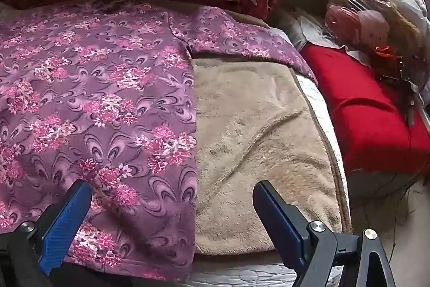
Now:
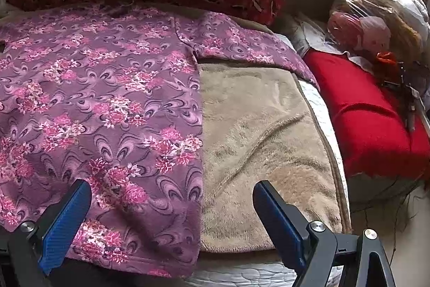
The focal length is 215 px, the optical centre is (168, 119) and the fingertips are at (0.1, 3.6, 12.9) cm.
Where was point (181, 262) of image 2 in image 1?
[175, 265]
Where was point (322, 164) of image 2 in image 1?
[322, 161]
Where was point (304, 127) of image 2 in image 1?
[302, 123]
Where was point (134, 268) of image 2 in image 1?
[127, 271]
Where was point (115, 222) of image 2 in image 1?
[107, 224]
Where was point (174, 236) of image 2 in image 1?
[168, 238]
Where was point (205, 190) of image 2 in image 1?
[199, 190]
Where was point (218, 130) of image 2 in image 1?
[212, 127]
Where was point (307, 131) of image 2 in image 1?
[305, 127]
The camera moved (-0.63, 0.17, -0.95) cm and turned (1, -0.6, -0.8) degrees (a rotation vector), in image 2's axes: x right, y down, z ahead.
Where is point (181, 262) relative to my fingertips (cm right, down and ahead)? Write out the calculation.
Same point in image 1: (175, 265)
Lens distortion: too large to triangulate
Estimated depth ≈ 18.7 cm
Right of the camera ≈ 1.3 cm
Down from the camera ≈ 14.8 cm
Offset = (right, down, depth) - fingertips = (1.3, 14.8, 18.7) - (0.1, 3.6, 12.9) = (1.2, 11.2, 5.8) cm
Is that point where the fingertips would close? no
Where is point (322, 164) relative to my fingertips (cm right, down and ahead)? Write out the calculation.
Same point in image 1: (322, 161)
Lens distortion: too large to triangulate
Estimated depth ≈ 24.8 cm
Right of the camera ≈ 22.4 cm
Down from the camera ≈ 6.5 cm
Offset = (right, down, depth) - fingertips = (22.4, 6.5, 24.8) - (0.1, 3.6, 12.9) = (22.3, 2.9, 11.9) cm
Is that point where the fingertips would close? no
